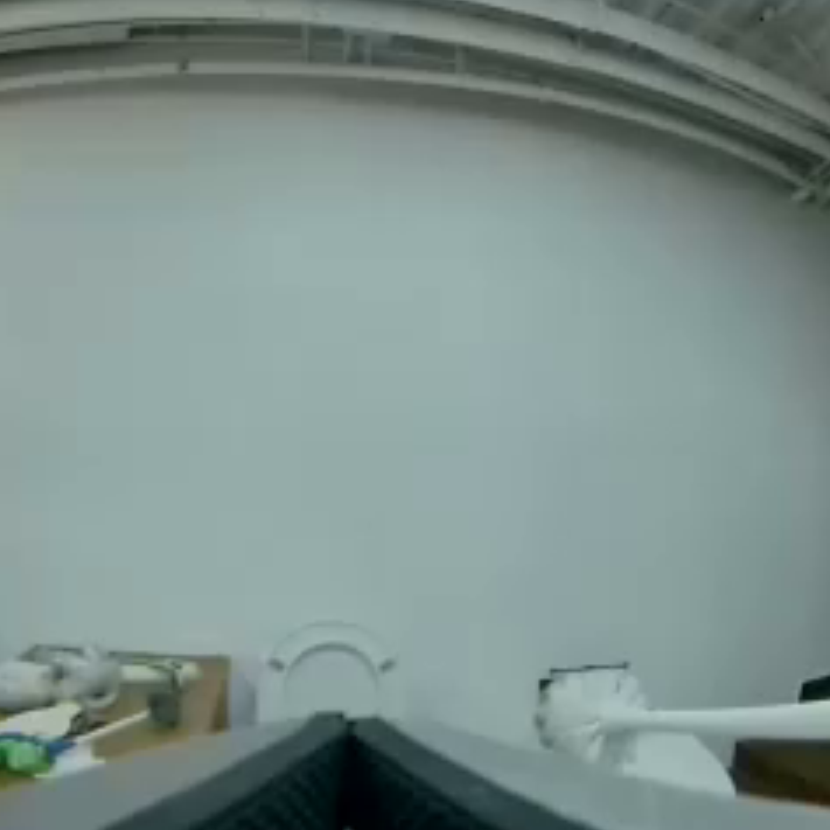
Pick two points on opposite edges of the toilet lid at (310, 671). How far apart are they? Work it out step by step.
Actual size ≈ 32.8 cm
Edges: (262, 673), (395, 668)
Size in the image = sqrt((395 - 262)^2 + (673 - 668)^2) = 133 px
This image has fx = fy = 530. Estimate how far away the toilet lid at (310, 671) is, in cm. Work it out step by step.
Distance from the camera = focal length * actual size / size in the image = 530 * 32.8 / 133 = 130.7 cm
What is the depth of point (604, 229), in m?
1.717
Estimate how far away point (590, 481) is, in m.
1.625
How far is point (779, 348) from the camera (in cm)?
179.7
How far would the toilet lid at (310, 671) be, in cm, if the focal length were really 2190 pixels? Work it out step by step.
Distance from the camera = focal length * actual size / size in the image = 2190 * 32.8 / 133 = 540.1 cm
